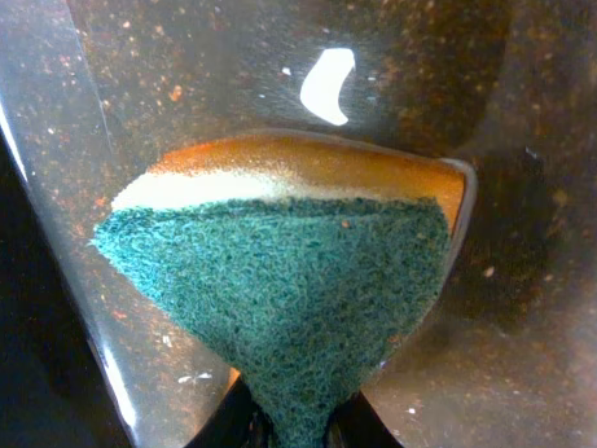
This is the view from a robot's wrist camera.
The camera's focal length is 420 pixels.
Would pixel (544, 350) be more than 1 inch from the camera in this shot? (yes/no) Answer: Yes.
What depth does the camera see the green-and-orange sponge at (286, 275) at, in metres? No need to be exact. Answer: 0.06 metres.
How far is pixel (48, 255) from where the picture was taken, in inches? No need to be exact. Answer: 4 inches.
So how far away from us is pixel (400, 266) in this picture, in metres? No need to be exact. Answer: 0.07 metres.
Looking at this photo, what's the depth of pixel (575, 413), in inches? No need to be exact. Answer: 3 inches.
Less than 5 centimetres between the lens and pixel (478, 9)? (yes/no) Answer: No.
